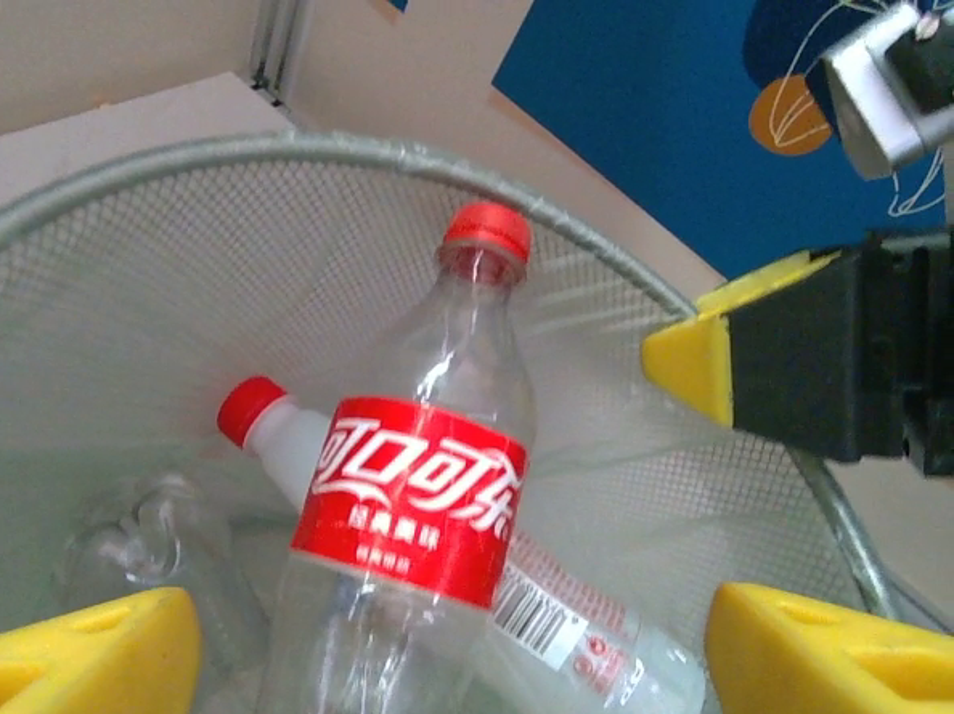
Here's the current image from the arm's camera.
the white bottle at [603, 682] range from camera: 20.4 centimetres
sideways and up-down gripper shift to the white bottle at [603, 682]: 5.1 centimetres right, 10.4 centimetres down
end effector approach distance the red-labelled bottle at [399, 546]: 6.1 centimetres
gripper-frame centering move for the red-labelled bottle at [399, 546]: 1.3 centimetres left, 3.7 centimetres down
